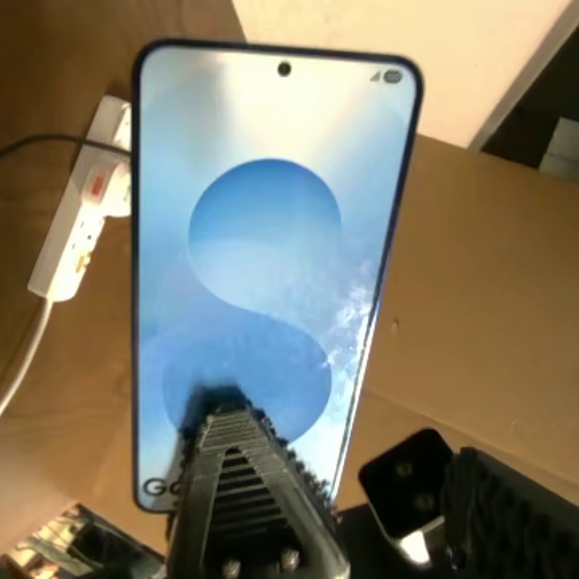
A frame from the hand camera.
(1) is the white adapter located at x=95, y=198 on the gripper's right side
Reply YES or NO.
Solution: NO
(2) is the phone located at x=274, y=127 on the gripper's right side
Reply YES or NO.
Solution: YES
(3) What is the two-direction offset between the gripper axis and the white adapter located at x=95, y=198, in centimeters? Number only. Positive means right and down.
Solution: -11.5, 6.6
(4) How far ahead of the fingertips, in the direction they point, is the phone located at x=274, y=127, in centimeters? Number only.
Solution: 6.8
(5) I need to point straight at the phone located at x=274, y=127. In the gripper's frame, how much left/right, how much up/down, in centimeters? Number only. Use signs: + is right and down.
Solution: 1.5, -5.1
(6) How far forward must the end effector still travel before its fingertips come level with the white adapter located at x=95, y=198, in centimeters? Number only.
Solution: 40.3
